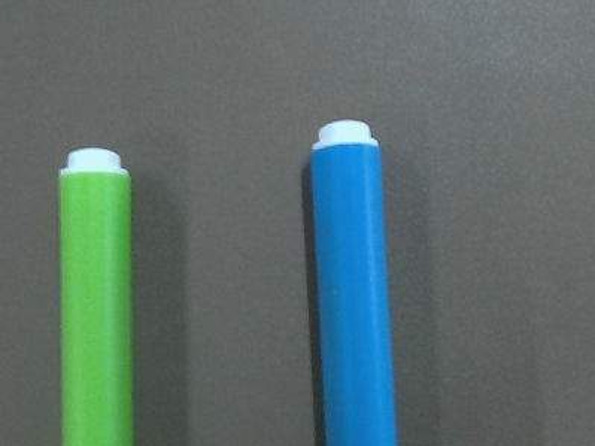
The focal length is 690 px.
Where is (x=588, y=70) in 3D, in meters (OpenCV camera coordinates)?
(0.070, -0.037, 0.166)

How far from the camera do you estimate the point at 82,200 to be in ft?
0.490

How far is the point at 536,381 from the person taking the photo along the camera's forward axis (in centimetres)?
16.1

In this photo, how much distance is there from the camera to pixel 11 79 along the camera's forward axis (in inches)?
6.62

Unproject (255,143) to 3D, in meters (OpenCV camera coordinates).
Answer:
(-0.010, -0.019, 0.166)

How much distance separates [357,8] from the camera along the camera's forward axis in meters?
0.168

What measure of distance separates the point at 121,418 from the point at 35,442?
0.089 ft

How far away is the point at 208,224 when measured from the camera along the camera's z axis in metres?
0.165

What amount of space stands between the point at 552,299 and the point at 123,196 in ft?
0.335

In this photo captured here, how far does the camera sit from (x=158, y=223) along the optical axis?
0.165 m

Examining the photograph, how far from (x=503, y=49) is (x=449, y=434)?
9.2 centimetres

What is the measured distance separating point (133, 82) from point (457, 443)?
0.378ft

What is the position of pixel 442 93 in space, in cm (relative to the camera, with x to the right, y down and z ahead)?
(3.5, -3.1, 16.7)

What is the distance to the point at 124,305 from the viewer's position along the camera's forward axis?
153mm

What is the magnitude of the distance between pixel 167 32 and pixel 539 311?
0.112 metres

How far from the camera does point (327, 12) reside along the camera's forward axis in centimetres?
16.8

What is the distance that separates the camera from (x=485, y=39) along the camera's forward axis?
0.549ft

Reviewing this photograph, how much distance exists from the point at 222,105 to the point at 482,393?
92 millimetres
